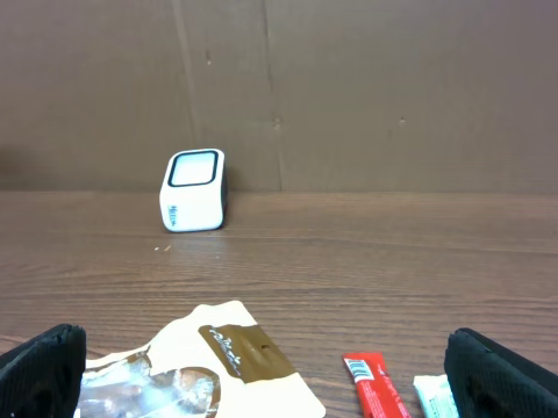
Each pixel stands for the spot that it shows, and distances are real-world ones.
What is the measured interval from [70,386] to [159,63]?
1.989 feet

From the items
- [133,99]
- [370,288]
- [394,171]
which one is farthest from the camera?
[133,99]

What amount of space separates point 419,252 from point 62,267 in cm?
45.8

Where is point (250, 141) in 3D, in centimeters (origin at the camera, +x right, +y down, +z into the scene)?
(-4.8, -11.4, 62.8)

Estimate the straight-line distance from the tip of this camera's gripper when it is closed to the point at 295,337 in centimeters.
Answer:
26.5

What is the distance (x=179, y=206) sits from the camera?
530 mm

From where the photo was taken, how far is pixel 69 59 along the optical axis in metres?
0.642

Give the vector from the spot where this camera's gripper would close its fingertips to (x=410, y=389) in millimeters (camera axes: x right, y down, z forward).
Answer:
(103, 102, 192)

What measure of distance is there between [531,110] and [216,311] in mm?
486

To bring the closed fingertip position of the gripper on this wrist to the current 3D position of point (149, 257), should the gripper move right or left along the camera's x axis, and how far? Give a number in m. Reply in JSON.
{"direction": "left", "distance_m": 0.170}

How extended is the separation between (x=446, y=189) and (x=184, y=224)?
0.402 m

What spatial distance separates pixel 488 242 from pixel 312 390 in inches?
11.73

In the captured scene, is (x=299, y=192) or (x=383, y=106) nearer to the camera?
(x=383, y=106)

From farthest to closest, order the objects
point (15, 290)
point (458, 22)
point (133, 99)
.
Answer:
point (133, 99) > point (458, 22) > point (15, 290)

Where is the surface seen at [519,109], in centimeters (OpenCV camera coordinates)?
(32.5, -13.5, 51.6)

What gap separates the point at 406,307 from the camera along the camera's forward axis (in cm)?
36.8

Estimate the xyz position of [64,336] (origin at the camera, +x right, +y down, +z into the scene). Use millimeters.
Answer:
(-50, 30, 86)

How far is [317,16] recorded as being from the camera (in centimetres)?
52.1

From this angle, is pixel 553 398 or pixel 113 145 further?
pixel 113 145

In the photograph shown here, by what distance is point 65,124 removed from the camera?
707mm

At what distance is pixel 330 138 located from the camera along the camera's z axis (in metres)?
0.594

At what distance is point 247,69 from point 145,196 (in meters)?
0.298

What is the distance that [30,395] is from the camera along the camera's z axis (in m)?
0.074

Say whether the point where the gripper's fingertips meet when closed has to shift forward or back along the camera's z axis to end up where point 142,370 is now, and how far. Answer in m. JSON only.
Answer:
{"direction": "forward", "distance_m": 0.210}

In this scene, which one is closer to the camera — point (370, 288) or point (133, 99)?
point (370, 288)

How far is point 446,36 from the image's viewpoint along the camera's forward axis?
0.497 m

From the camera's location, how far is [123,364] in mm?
323
